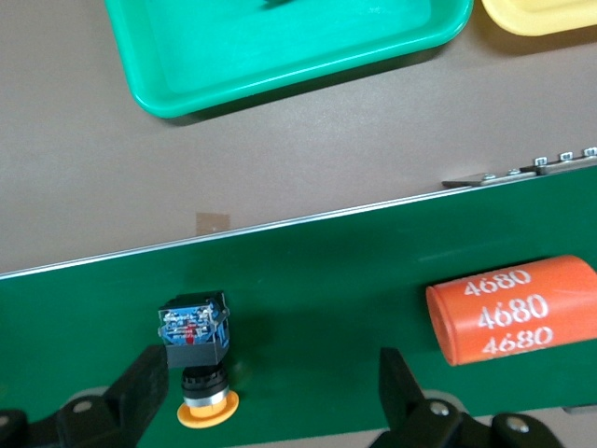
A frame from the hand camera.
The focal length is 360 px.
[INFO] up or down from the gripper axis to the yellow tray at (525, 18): up
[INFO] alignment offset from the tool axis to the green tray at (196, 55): left 71 millimetres, up 179 millimetres
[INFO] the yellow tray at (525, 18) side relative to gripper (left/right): right
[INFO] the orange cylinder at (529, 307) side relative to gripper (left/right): right
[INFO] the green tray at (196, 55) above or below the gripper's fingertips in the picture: above
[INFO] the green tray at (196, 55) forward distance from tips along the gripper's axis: 143 millimetres
